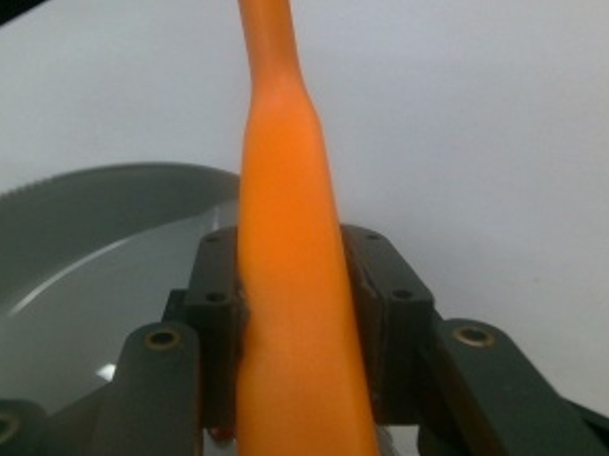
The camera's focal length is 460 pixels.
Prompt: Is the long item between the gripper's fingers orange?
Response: Yes, the item between the fingers is orange.

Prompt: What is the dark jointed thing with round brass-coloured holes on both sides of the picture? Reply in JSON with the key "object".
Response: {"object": "robot gripper"}

Prompt: What's the camera depth reading for the orange handle at (291, 261)?
Response: 0.091 meters

Prompt: how far between the orange handle at (291, 261) and the spot at pixel (37, 378)
Response: 0.118 meters

Prompt: What distance separates the spot at pixel (438, 304) from the camera?
Response: 0.163 meters

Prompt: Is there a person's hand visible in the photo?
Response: No, there is no hand visible in the photo.

Prompt: Estimate the camera's range to the spot at pixel (368, 397).
Response: 0.077 meters

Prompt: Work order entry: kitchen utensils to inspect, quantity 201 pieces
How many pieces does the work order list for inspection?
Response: 201 pieces

